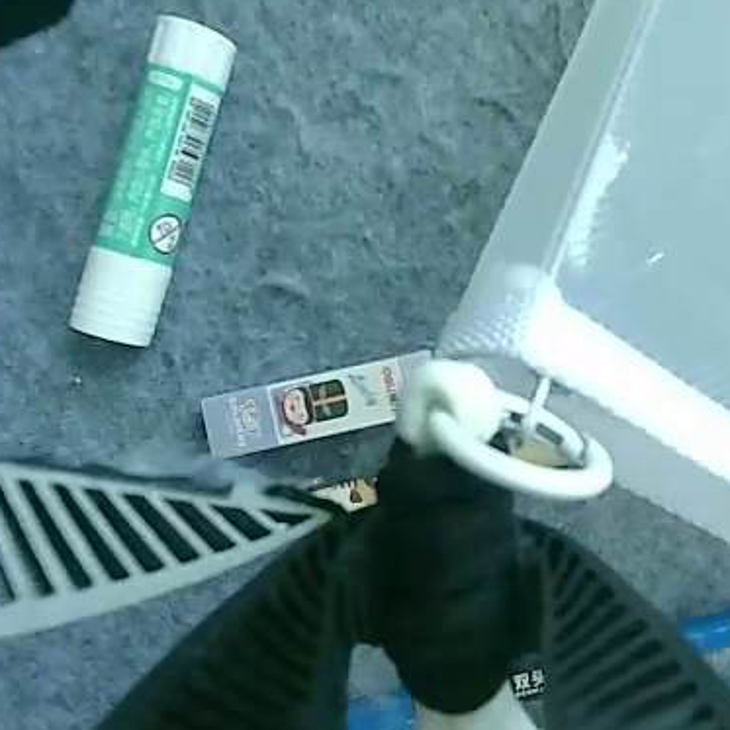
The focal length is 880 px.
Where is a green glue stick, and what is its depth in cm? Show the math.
Position in the image: (151, 181)
Endpoints: (107, 339), (201, 24)
Size in the image = sqrt((201 - 107)^2 + (339 - 24)^2) = 329 px
True size ≈ 8.3 cm
Distance = focal length * true size / size in the image = 880 * 8.3 / 329 = 22.2 cm
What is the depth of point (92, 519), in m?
0.099
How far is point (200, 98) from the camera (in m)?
0.226
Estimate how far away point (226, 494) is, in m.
0.110
